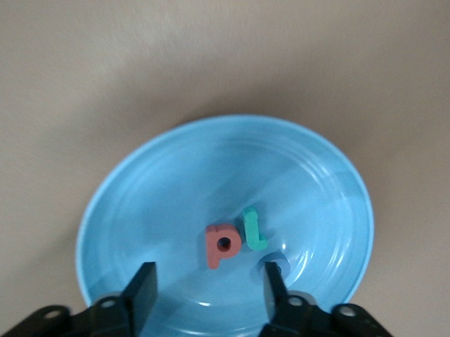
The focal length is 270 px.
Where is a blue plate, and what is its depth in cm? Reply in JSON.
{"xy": [134, 196], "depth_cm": 17.0}
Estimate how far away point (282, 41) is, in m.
0.167
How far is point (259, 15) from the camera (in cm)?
16.0
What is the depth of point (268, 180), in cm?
18.7
